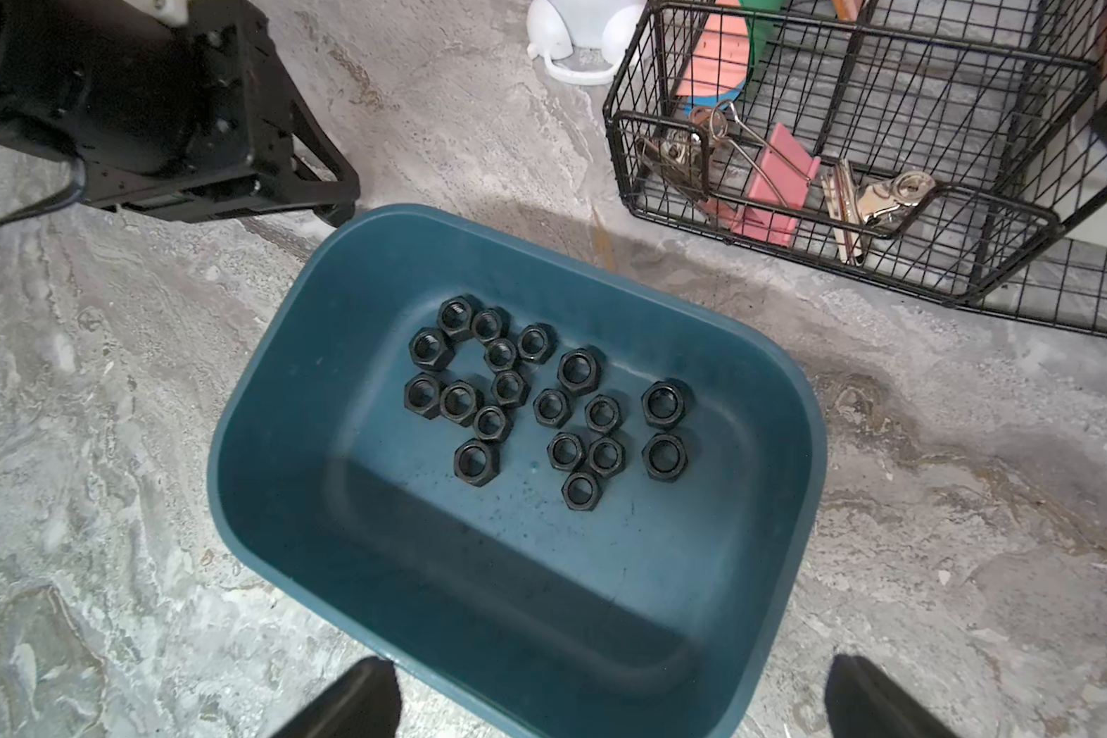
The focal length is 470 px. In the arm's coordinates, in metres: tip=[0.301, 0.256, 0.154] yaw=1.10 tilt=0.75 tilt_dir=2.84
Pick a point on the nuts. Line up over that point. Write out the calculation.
Nuts: pixel (508, 390)
Going straight down, the gripper lands at: (662, 609)
Offset right in the picture: about -0.083 m
Offset up in the picture: about 0.104 m
Picture right, in the arm's axes = (cos(yaw), sin(yaw)) = (cos(1.10), sin(1.10)) = (0.454, 0.891)
Picture up, in the arm's axes = (-sin(yaw), cos(yaw)) = (-0.891, 0.454)
Move = offset right * picture right + offset up * picture up = -0.083 * (0.454, 0.891) + 0.104 * (-0.891, 0.454) = (-0.130, -0.027) m
Goal = tip + move = (0.301, 0.256) + (-0.130, -0.027) = (0.171, 0.229) m
Length of the move = sqrt((-0.130)^2 + (-0.027)^2) = 0.133 m
Lined up before the move (within 0.02 m)? 0.133 >= 0.02, so no
